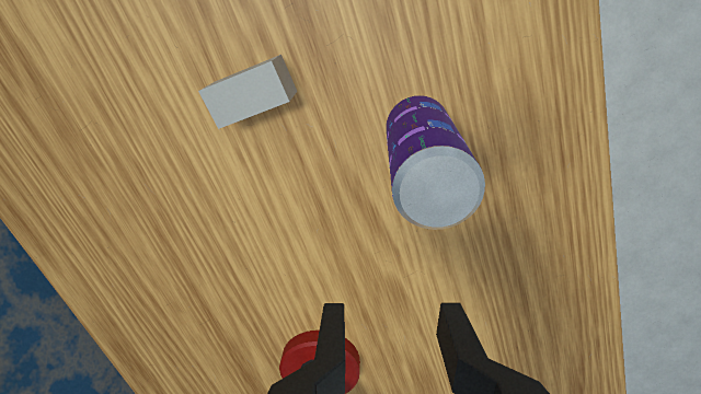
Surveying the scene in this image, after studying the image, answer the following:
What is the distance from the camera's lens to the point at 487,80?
341 millimetres

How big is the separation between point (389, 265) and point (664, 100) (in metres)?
1.061

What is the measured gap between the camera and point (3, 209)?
0.417 meters

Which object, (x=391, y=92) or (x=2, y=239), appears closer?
(x=391, y=92)

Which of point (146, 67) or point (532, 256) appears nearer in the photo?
point (146, 67)

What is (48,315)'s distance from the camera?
1.780 feet

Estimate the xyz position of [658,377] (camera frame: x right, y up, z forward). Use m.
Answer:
(1.099, -0.642, 1.504)

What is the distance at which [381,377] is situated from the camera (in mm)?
494

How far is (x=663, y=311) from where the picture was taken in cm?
137.7

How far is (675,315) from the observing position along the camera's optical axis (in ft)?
4.537

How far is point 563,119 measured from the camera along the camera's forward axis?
35.2 cm

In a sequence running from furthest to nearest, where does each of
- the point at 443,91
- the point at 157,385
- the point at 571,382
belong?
the point at 157,385 → the point at 571,382 → the point at 443,91

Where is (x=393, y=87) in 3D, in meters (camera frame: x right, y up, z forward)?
(0.036, 0.090, 0.347)

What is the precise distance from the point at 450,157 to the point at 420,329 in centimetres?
28.5

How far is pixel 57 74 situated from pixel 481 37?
13.79 inches

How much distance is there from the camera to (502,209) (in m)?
0.391

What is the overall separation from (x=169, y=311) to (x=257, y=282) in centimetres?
11.1
